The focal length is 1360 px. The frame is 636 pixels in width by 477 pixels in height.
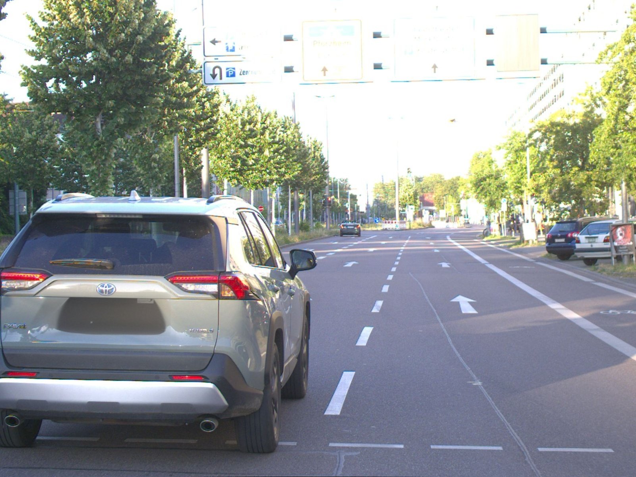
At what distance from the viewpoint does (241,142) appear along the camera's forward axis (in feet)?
186

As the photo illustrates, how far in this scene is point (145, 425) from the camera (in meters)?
7.44

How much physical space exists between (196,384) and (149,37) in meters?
20.4

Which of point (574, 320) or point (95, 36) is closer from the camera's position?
point (574, 320)

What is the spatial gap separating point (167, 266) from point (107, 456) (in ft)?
5.72

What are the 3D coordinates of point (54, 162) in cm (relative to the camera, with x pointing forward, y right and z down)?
(6760, -1313, -375)

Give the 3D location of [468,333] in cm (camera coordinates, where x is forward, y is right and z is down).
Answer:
(1946, 214, 135)

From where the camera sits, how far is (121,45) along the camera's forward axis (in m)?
27.3

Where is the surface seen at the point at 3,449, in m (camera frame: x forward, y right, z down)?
(7.64, -1.77, 1.18)

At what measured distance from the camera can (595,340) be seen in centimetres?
1858

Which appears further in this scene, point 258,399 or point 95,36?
point 95,36

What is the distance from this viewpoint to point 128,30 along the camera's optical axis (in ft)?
88.8

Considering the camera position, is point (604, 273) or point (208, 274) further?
point (604, 273)

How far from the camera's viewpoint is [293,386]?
946 cm

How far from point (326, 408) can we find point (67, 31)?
17.7m

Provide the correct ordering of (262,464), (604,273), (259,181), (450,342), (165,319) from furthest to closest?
(259,181) > (604,273) > (450,342) > (262,464) > (165,319)

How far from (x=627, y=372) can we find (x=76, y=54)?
15.8m

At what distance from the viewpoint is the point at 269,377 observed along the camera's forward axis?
792cm

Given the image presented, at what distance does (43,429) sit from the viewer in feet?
24.5

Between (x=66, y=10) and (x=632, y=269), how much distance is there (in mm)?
19290

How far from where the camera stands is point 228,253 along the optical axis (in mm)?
7914

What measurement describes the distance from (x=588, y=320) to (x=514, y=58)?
1932 centimetres

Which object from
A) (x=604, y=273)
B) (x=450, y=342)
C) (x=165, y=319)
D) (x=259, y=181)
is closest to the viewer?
(x=165, y=319)
